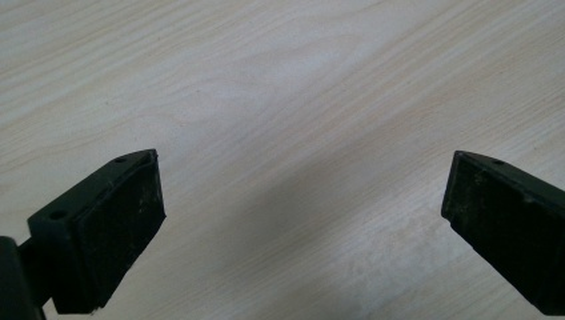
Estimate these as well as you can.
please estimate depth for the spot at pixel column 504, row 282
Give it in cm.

15.4 centimetres

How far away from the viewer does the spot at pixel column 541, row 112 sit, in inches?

6.6 inches

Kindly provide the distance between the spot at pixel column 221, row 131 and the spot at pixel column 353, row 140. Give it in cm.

7.4 centimetres

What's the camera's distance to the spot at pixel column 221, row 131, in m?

0.162 metres

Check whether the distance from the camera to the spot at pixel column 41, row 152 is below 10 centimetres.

no

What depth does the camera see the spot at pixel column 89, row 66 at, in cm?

16.6 centimetres

